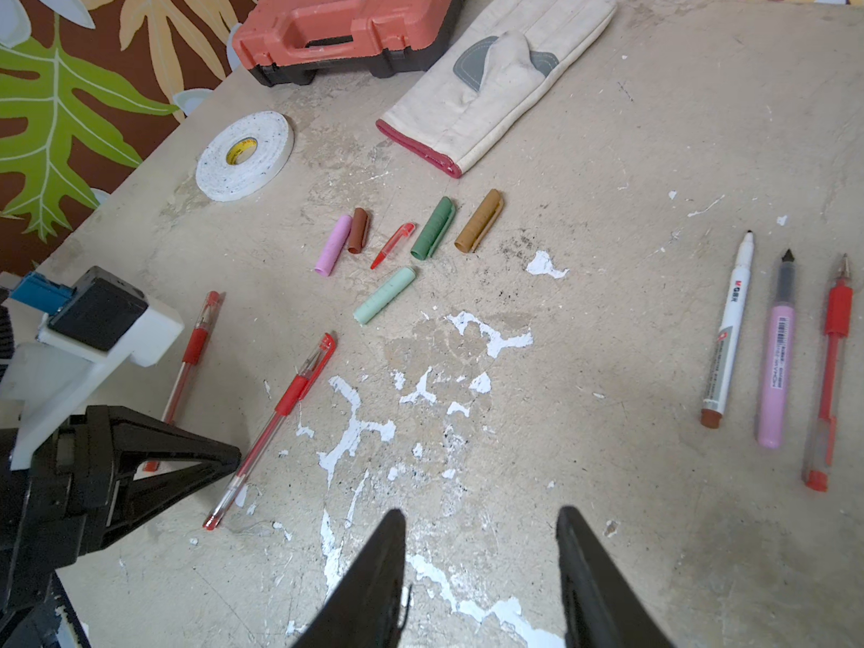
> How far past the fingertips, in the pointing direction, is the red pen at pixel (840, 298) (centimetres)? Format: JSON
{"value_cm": 13.6}
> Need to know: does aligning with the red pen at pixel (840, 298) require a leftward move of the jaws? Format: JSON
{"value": false}
